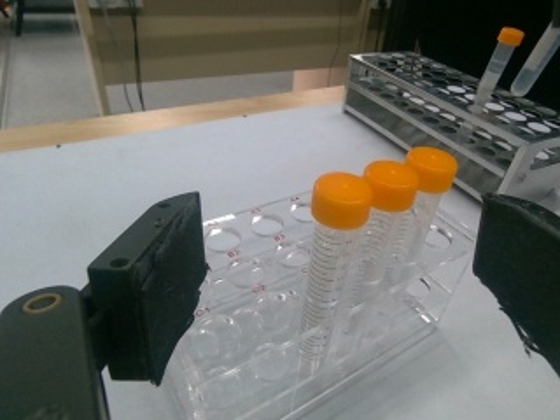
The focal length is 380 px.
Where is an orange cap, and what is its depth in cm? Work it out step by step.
Location: (340, 196)
Edges: (312, 196), (370, 206)
Span in pixels = sqrt((370 - 312)**2 + (206 - 196)**2) = 59 px
Actual span ~ 2.0 cm
Distance = focal length * actual span / span in pixels = 380 * 2.0 / 59 = 12.9 cm
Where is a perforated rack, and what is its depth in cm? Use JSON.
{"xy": [515, 144], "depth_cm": 30.2}
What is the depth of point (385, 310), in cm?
19.1
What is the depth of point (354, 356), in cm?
20.7
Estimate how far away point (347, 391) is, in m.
0.199
